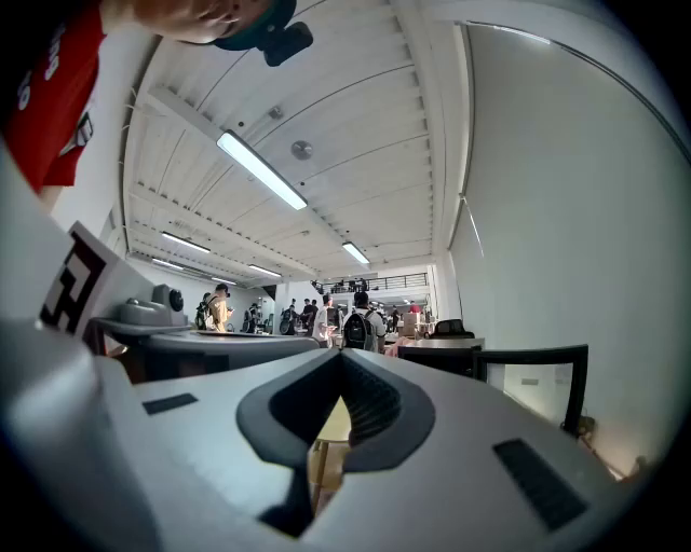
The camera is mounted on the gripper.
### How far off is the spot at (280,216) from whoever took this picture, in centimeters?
270 centimeters

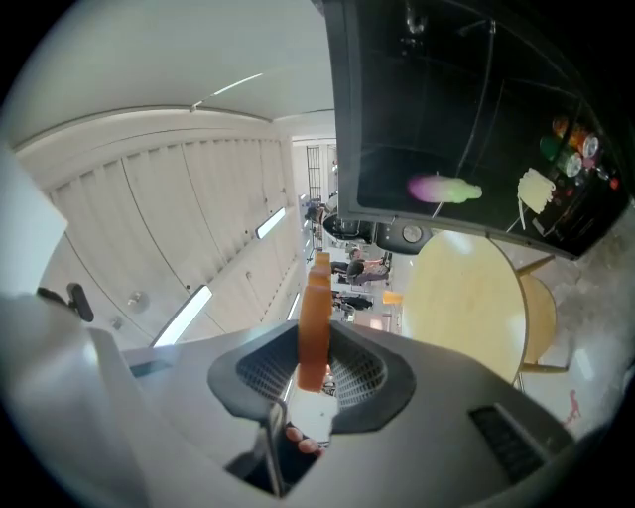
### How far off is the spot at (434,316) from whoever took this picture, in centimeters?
40 centimeters

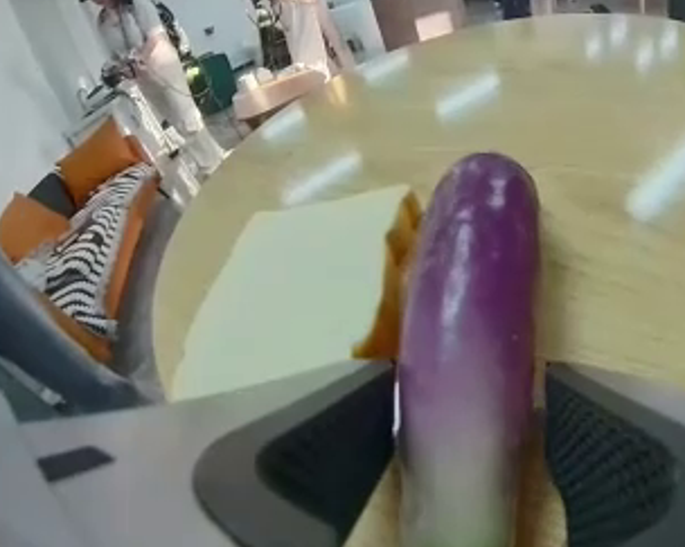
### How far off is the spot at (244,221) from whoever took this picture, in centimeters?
27 centimeters

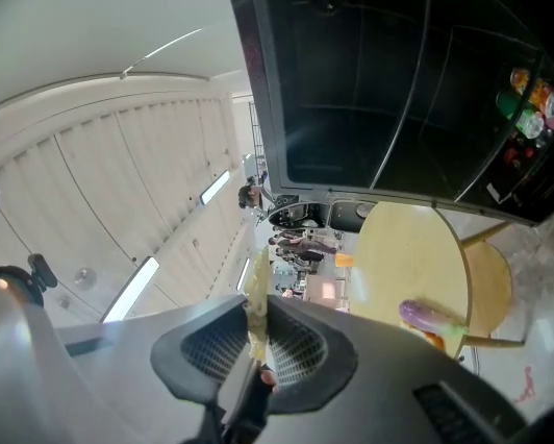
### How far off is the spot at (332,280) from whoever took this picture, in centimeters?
279 centimeters

